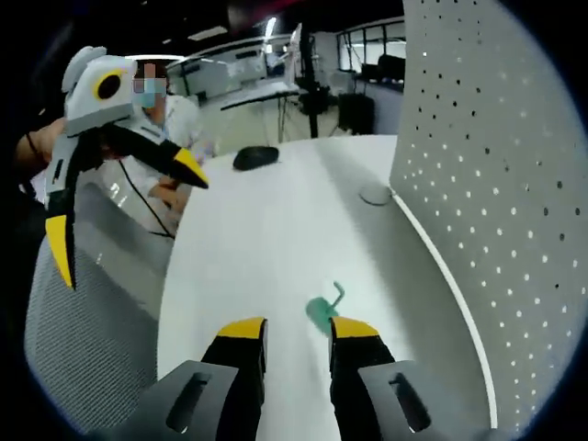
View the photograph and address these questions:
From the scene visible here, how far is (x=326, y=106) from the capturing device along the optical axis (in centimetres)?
352.0

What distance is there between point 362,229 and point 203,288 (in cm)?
21.7

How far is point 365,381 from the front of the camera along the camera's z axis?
52 mm

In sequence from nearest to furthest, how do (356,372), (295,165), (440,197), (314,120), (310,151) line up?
(356,372), (440,197), (295,165), (310,151), (314,120)

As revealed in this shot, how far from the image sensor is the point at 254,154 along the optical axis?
1.226 feet

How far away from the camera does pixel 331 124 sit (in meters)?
2.803

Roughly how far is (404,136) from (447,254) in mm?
166

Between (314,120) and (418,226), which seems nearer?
(418,226)

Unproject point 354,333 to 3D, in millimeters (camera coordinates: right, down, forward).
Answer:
(30, 57, 91)

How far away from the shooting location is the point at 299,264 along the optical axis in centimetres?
22.3

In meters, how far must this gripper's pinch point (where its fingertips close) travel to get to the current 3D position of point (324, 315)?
0.058

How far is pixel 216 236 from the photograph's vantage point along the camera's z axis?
26.2 cm

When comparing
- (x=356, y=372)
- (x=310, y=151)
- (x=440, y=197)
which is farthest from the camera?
(x=310, y=151)

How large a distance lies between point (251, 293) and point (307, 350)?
8.6 cm

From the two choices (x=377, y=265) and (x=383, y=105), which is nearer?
(x=377, y=265)

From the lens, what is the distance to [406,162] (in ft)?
0.763

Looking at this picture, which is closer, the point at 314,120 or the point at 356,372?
the point at 356,372

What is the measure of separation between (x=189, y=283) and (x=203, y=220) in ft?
0.375

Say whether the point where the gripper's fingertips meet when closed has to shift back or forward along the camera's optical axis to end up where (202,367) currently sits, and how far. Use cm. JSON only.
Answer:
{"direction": "back", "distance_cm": 7.8}

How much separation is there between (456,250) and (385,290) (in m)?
0.098

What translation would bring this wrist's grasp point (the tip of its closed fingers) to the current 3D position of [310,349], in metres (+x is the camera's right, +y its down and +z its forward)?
(0.000, 0.059, 0.029)

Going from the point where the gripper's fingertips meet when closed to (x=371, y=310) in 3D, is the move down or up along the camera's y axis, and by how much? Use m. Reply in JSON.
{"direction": "down", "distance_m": 0.031}

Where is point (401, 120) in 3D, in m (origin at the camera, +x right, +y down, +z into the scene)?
(0.143, -0.147, 0.213)

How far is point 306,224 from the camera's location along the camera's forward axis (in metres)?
0.264

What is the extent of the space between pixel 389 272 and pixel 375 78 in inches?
105.13

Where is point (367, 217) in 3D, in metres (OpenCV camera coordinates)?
(0.099, -0.014, 0.265)

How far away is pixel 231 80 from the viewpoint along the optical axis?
13.568 feet
